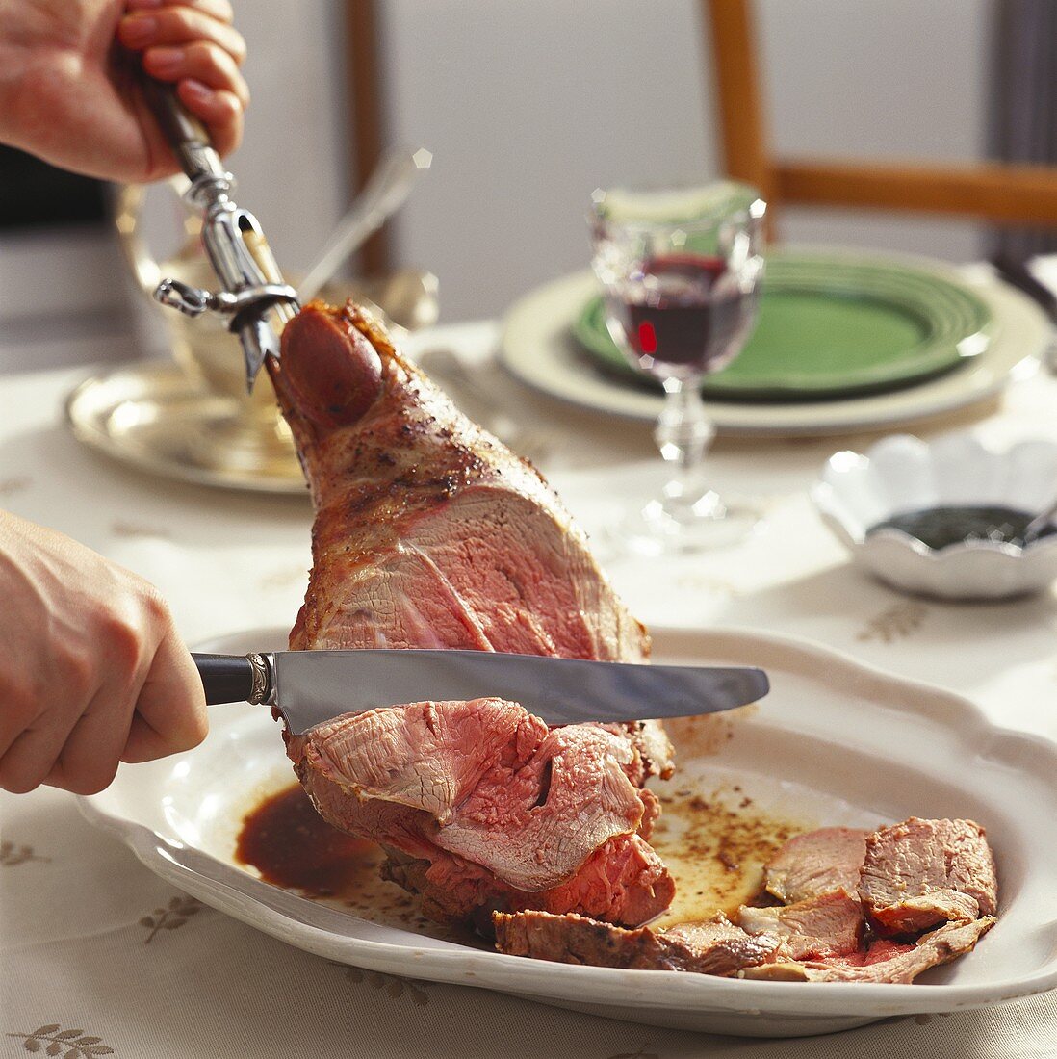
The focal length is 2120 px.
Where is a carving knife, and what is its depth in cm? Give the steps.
Location: (474, 678)
Edge pixels: (202, 678), (765, 690)
Size in pixels = √((765 - 202)² + (690 - 678)²) = 563 px
Real size ≈ 19.3 cm
Depth = focal length × real size / size in pixels = 2120 × 19.3 / 563 = 72.7 cm
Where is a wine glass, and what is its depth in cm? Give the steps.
Location: (681, 334)
Edge pixels: (678, 191), (687, 550)
Size in pixels = √((687 - 678)² + (550 - 191)²) = 359 px
Real size ≈ 17.3 cm
Depth = focal length × real size / size in pixels = 2120 × 17.3 / 359 = 102.2 cm
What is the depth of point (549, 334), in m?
1.22
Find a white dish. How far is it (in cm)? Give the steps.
Location: (601, 391)
Edge pixels: (503, 361), (1037, 352)
Size in pixels = √((1037 - 503)² + (361 - 352)²) = 534 px
Real size ≈ 28.7 cm
Depth = focal length × real size / size in pixels = 2120 × 28.7 / 534 = 113.9 cm
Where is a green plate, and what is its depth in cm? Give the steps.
Location: (834, 330)
Edge pixels: (589, 349), (990, 315)
Size in pixels = √((990 - 589)² + (349 - 315)²) = 402 px
Real size ≈ 22.7 cm
Depth = focal length × real size / size in pixels = 2120 × 22.7 / 402 = 119.7 cm
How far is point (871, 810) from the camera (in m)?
0.78
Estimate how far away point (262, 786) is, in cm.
80.0
